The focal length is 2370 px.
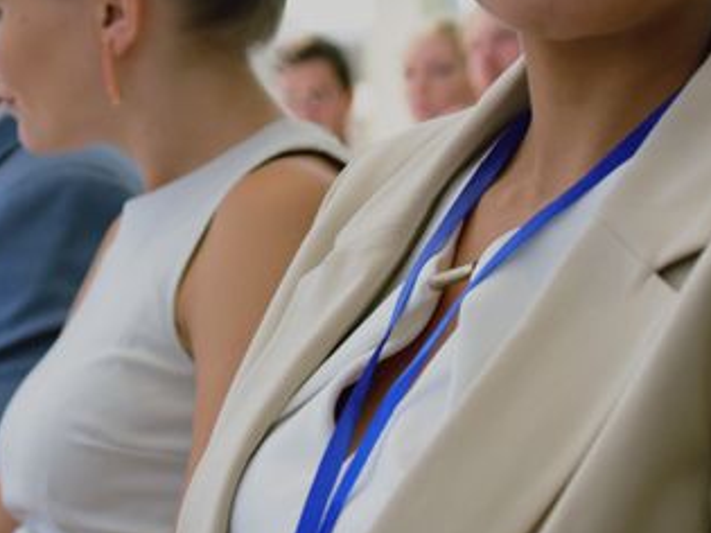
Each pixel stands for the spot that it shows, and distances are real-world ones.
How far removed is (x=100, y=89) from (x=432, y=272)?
0.78 metres

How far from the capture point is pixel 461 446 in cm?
159

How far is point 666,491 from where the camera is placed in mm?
1533

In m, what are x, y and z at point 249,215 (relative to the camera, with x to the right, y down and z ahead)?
(-0.11, -0.05, 2.35)

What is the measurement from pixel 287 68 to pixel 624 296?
6.29m

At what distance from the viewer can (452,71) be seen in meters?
7.77

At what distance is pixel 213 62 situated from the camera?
8.34 ft

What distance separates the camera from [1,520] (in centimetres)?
265

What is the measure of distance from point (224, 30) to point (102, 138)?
178 mm

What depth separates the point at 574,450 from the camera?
1.57 m

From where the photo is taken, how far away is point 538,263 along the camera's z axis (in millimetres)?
1747

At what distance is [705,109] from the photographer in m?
1.71

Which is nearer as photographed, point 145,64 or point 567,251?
point 567,251

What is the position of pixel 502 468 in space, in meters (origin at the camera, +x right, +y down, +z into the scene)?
(0.10, 0.13, 1.58)

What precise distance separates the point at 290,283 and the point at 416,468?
0.48m

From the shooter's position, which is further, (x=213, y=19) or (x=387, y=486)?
(x=213, y=19)

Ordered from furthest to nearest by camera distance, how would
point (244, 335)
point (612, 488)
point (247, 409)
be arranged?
1. point (244, 335)
2. point (247, 409)
3. point (612, 488)

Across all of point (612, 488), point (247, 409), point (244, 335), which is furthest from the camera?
point (244, 335)

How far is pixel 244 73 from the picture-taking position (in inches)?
101

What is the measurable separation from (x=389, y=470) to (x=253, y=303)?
24.0 inches

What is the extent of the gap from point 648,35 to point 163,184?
830 millimetres

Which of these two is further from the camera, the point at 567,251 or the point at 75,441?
the point at 75,441

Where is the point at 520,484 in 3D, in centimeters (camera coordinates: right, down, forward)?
(11, 14, 157)
